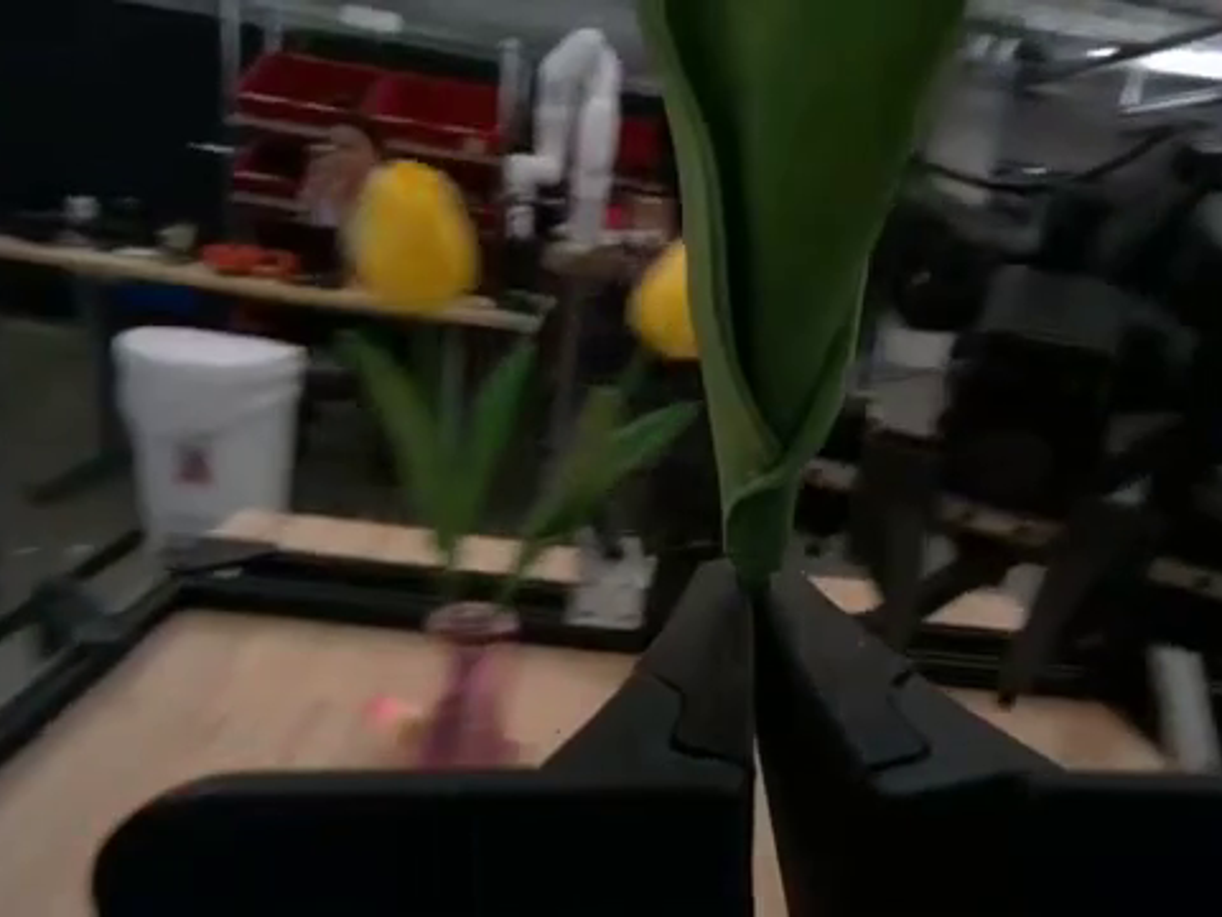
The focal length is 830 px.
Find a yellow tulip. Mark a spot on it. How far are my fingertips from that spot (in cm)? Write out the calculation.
Where the fingertips would meet: at (764, 610), depth ≈ 11.0 cm
Yellow tulip: at (413, 240), depth ≈ 25.7 cm
Forward = object depth − fingertip depth = 25.7 − 11.0 = 14.7 cm
Right of the fingertips ≈ -9.6 cm
Down from the fingertips ≈ -8.9 cm
Distance = √(forward² + right² + down²) = √(14.7² + (-9.6)² + (-8.9)²) = 19.7 cm
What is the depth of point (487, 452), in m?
0.308
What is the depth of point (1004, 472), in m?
0.302
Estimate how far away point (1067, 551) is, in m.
0.274
